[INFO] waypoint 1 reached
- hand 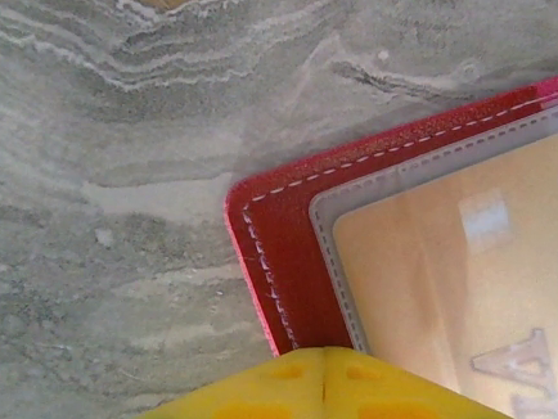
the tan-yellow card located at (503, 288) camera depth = 9.0 centimeters
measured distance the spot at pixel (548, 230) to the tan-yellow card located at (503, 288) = 1.3 centimeters
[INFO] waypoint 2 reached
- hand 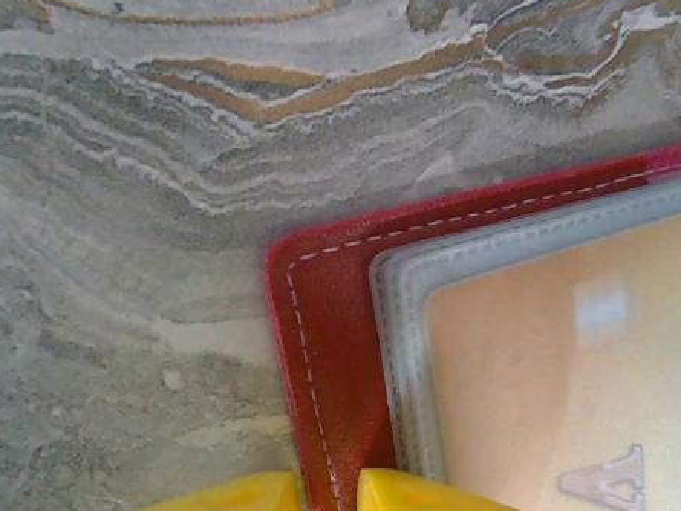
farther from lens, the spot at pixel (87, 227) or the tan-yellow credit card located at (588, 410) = The tan-yellow credit card located at (588, 410)
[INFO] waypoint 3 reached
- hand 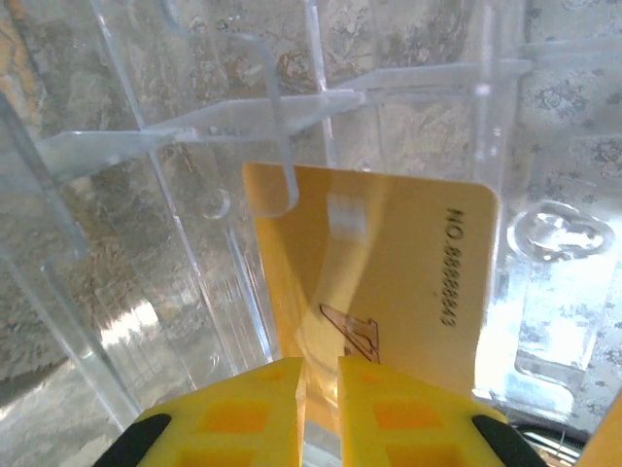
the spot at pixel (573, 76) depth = 37.5 centimeters
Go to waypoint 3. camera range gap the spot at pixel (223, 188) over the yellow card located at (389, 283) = 3.8 centimeters
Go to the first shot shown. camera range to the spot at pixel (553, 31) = 8.8 centimeters
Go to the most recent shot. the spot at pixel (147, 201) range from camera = 9.6 centimeters
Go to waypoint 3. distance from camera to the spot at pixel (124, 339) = 9.9 centimeters
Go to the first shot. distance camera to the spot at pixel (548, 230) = 8.9 centimeters
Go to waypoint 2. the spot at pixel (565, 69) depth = 8.7 centimeters
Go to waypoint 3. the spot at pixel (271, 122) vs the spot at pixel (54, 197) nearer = The spot at pixel (54, 197)
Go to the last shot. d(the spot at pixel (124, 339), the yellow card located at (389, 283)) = 7.1 centimeters
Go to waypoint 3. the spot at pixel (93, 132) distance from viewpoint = 8.3 centimeters
